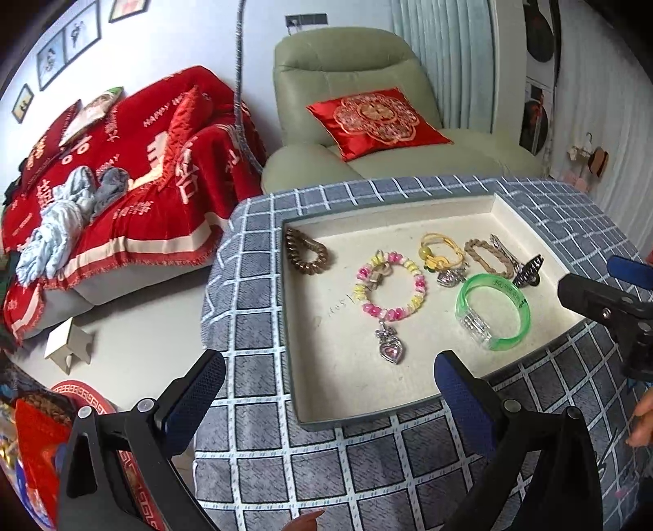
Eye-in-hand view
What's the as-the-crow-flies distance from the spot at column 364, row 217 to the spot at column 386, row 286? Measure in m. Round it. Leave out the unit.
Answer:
0.09
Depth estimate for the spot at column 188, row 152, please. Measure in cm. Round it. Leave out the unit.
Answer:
58
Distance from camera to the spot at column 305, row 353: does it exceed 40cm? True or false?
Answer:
false
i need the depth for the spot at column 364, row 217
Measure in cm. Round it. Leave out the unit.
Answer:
28
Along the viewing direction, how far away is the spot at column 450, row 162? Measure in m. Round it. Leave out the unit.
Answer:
0.63
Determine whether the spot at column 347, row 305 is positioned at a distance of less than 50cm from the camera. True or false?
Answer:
true
